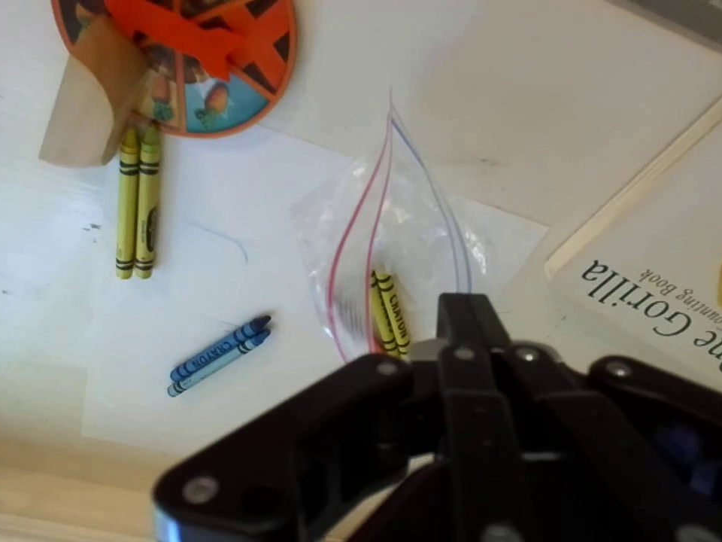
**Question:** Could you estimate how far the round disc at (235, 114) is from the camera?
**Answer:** About 24.3 centimeters

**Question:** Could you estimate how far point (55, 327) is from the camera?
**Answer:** About 33.4 centimeters

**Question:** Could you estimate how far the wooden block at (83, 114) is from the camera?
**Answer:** About 22.1 centimeters

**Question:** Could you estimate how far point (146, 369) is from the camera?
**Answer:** About 35.6 centimeters

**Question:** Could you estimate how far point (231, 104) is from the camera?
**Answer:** About 24.0 centimeters

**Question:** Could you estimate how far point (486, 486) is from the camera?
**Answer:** About 7.8 centimeters

